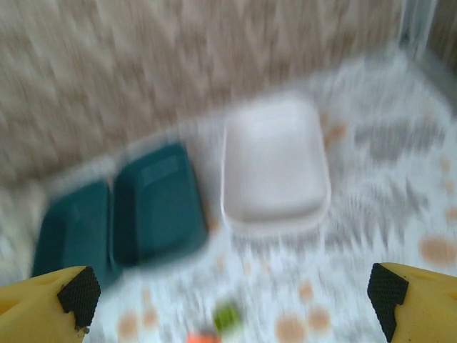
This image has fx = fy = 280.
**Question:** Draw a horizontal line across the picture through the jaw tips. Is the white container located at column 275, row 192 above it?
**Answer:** Yes.

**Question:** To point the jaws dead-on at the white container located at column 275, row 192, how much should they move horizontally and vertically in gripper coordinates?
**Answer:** The sideways and vertical offset from the gripper's axis to the white container located at column 275, row 192 is 3.0 in to the right and 6.3 in down.

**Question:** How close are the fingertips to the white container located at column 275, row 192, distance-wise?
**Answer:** The fingertips are 15.2 in from the white container located at column 275, row 192.

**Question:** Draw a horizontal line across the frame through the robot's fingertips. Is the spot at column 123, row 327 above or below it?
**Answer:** The spot at column 123, row 327 appears below the robot's fingertips in the frame.

